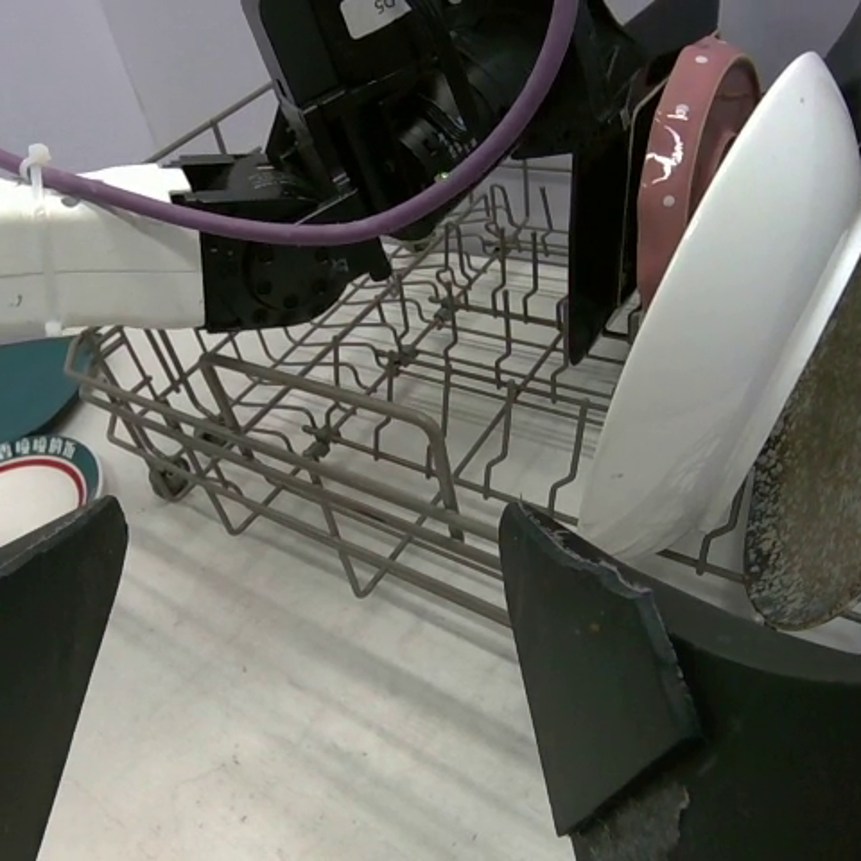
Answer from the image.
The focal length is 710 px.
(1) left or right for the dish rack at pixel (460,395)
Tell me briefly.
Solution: Should be right.
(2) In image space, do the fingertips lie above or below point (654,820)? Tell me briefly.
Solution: In the shot, the fingertips are above point (654,820).
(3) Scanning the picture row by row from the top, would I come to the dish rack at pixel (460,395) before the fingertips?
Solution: Yes.
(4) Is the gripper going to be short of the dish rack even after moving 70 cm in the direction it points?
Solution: no
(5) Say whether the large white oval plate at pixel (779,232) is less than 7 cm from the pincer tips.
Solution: no
